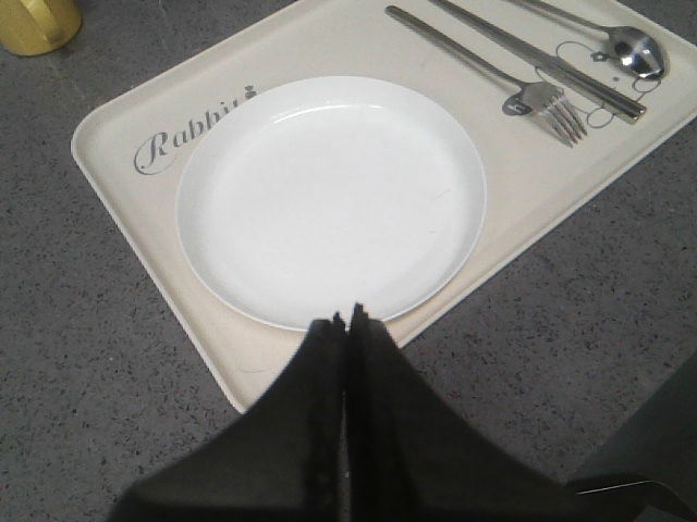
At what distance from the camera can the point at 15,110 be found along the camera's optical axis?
0.402 metres

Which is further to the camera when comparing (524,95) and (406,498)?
(524,95)

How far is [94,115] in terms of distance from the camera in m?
0.373

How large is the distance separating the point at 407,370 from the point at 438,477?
0.032 m

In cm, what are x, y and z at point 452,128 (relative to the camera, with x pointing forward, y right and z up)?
(34.6, 6.7, 7.0)

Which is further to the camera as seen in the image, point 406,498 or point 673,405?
point 673,405

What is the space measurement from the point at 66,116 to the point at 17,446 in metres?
0.233

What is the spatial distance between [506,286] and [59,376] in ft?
0.812

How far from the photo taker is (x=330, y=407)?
0.082m

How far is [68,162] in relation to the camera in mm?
371

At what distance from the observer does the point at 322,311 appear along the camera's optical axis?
29.6 cm

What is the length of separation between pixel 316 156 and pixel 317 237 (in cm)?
6.3

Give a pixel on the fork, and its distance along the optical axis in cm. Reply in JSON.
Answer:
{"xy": [536, 95], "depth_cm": 36.0}

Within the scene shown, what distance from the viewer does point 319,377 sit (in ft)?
0.296

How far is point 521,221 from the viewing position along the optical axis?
0.315 m

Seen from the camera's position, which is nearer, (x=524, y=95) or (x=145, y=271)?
(x=145, y=271)

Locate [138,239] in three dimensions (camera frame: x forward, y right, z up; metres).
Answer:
(0.327, -0.128, -0.002)

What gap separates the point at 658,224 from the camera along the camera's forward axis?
1.005ft
